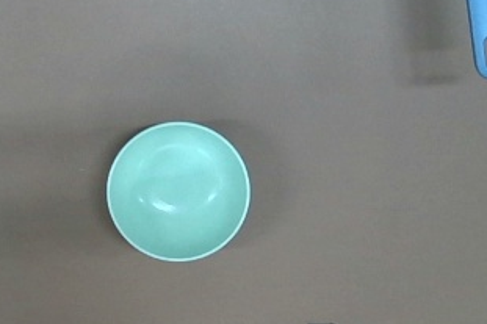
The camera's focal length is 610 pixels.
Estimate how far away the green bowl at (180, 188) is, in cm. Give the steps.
True span ≈ 13.7 cm
Opposite edges: (107, 191), (249, 191)
Apparent span = 249 - 107 = 142 px
Depth = focal length · true span / apparent span = 610 · 13.7 / 142 = 58.9 cm
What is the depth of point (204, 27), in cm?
60.1
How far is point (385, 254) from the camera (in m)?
0.630
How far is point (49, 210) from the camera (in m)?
0.629
